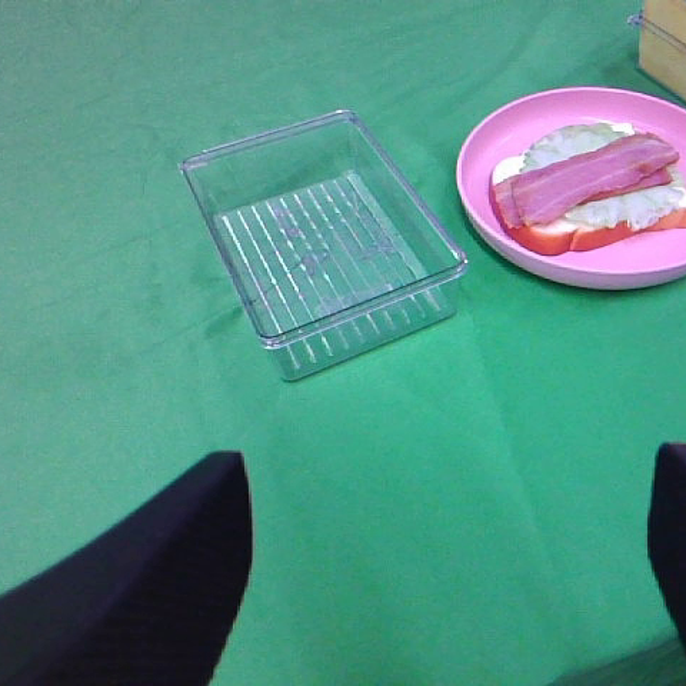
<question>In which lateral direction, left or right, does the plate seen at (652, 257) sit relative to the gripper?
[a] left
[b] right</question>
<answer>[b]</answer>
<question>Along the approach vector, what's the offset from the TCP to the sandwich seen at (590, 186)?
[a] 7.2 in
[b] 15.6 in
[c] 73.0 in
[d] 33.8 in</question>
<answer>[b]</answer>
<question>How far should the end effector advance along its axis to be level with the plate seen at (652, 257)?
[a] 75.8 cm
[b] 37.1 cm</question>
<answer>[b]</answer>
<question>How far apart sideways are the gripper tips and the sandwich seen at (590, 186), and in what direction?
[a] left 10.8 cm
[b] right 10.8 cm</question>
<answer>[b]</answer>
